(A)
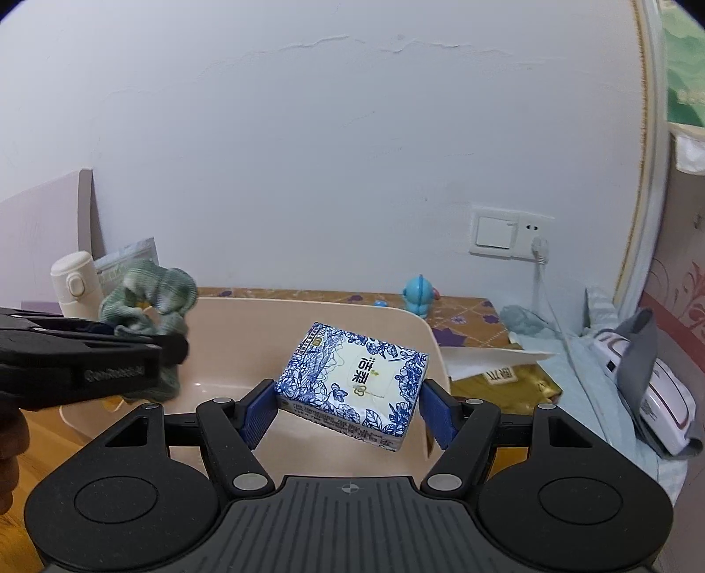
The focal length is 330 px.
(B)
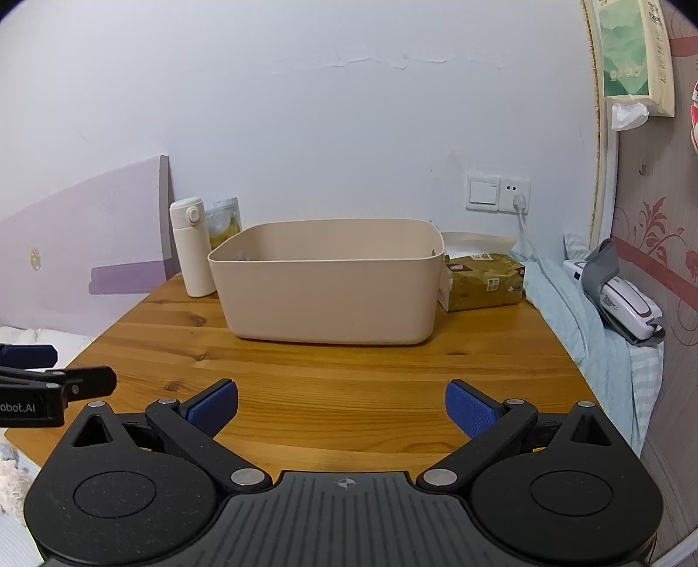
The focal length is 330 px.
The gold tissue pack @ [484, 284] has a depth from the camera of 0.444 m.
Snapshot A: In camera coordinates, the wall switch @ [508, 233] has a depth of 0.536 m.
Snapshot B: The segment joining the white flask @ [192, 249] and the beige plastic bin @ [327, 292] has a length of 0.309 m.
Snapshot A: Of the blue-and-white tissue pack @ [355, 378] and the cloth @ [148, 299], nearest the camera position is the blue-and-white tissue pack.
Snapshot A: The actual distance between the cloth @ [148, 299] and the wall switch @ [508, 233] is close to 0.565 m.
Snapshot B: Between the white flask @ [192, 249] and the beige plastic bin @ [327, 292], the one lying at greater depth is the white flask.
